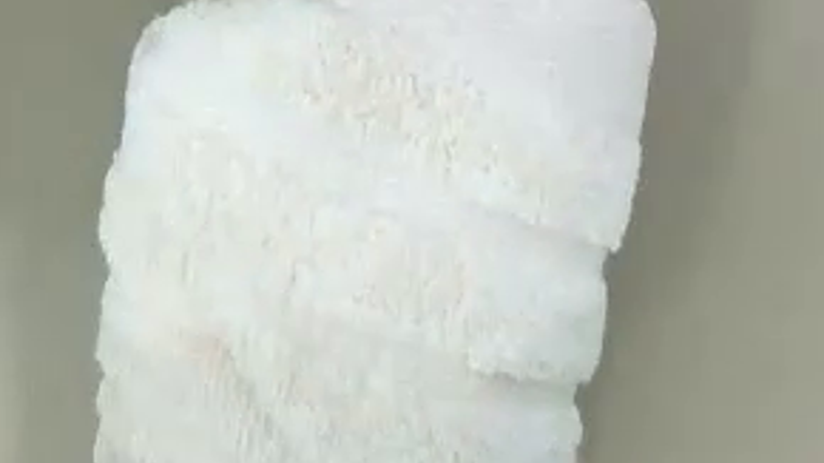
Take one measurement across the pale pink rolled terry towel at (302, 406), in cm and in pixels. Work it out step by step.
Real size ≈ 6.8 cm
Endpoints: (100, 382), (580, 439)
Size in pixels = √((580 − 100)² + (439 − 382)²) = 483 px
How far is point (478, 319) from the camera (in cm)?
13.1
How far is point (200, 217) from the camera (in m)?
0.133
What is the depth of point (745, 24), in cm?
17.5
